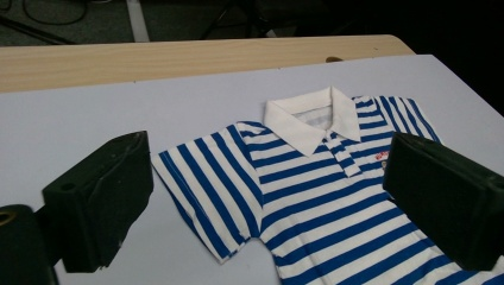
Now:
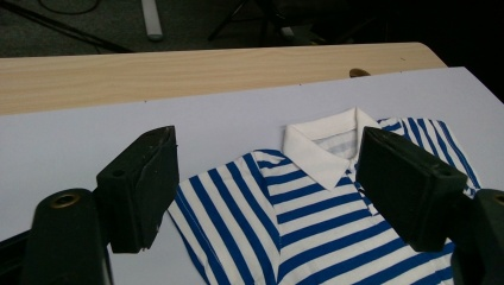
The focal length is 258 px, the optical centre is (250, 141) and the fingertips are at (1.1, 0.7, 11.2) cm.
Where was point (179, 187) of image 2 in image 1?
[167, 153]
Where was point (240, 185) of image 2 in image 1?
[224, 152]
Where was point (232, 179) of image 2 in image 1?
[217, 147]
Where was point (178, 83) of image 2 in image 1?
[165, 69]
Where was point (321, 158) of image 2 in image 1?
[300, 129]
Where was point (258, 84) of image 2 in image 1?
[240, 69]
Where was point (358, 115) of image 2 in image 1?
[333, 93]
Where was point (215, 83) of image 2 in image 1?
[200, 68]
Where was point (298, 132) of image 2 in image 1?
[278, 107]
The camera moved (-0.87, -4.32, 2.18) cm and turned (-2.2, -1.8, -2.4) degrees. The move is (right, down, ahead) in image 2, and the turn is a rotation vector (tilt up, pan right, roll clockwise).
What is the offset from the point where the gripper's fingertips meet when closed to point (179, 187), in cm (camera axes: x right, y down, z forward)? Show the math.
Same point in image 1: (167, 153)
Lens distortion: small
Without the rotation = (167, 153) rotated by (2.2, 1.8, 2.4) degrees = (176, 140)
Disparity in y = 140 - 187 = -47 px
Pixels from centre = 140 - 141 = -1 px
Depth = (focal length * move down - pixels from centre * move ahead) / disparity = (258 * (-4.32) - (-1) * 2.18) / (-47) = (-1114.56 - (-2.18)) / (-47) = -1112.38 / (-47) = 23.7 cm
Right of the camera = (x - centre x) * depth / focal length = (179 - 250) * 23.7 / 258 = -6.5 cm
Down from the camera = (y - centre y) * depth / focal length = (187 - 141) * 23.7 / 258 = 4.2 cm
From the fingertips = (right, down, depth) - fingertips = (-6.5, 4.2, 23.7) - (1.1, 0.7, 11.2) = (-7.6, 3.5, 12.5) cm
Between the fingers? no
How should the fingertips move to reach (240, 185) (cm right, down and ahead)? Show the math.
Same point in image 1: (224, 152)
Lens distortion: small
Without the rotation = (224, 152) rotated by (2.2, 1.8, 2.4) degrees = (232, 141)
Disparity in y = 141 - 185 = -44 px
Pixels from centre = 141 - 141 = 0 px
Depth = (focal length * move down - pixels from centre * move ahead) / disparity = (258 * (-4.32) - 0 * 2.18) / (-44) = (-1114.56 - 0) / (-44) = -1114.56 / (-44) = 25.3 cm
Right of the camera = (x - centre x) * depth / focal length = (240 - 250) * 25.3 / 258 = -1.0 cm
Down from the camera = (y - centre y) * depth / focal length = (185 - 141) * 25.3 / 258 = 4.3 cm
From the fingertips = (right, down, depth) - fingertips = (-1.0, 4.3, 25.3) - (1.1, 0.7, 11.2) = (-2.1, 3.6, 14.1) cm
Between the fingers? no
